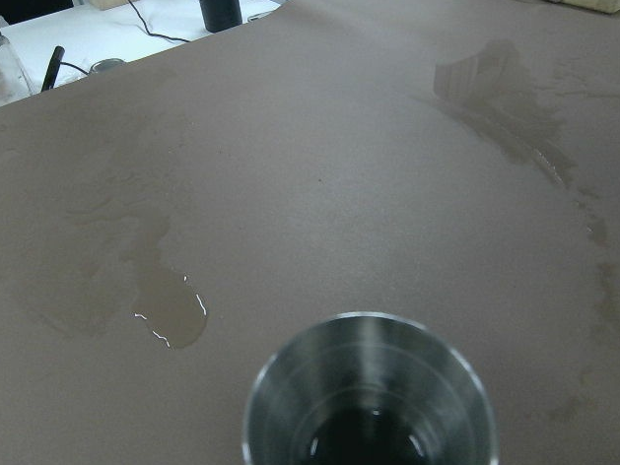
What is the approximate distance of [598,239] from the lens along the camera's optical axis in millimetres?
269

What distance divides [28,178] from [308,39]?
0.322 meters

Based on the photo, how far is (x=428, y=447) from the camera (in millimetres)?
107

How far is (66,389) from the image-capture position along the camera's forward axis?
0.743 ft

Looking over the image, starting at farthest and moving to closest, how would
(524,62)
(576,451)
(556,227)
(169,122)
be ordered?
(524,62)
(169,122)
(556,227)
(576,451)

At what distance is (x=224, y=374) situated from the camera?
0.226 meters

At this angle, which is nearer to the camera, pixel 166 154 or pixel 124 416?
pixel 124 416

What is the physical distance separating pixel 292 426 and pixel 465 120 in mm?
331

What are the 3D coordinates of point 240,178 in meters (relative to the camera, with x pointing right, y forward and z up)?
(-0.052, 0.341, 0.040)

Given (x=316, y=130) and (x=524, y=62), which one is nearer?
(x=316, y=130)

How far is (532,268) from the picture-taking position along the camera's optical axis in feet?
0.846

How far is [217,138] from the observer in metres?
0.385

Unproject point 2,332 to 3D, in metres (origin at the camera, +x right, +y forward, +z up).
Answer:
(-0.172, 0.256, -0.056)

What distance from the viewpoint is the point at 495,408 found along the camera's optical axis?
0.665 ft

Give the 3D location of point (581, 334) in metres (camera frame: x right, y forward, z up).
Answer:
(0.134, 0.225, -0.050)

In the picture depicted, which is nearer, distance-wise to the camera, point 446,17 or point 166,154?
point 166,154

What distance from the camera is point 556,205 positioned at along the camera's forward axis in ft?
0.964

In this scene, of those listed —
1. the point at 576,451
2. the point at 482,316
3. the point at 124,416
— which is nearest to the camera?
the point at 576,451

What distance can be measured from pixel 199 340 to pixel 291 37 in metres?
0.403

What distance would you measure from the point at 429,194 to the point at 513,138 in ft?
0.317

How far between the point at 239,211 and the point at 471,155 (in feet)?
0.576

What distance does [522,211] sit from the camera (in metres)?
0.293

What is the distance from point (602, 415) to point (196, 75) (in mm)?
444
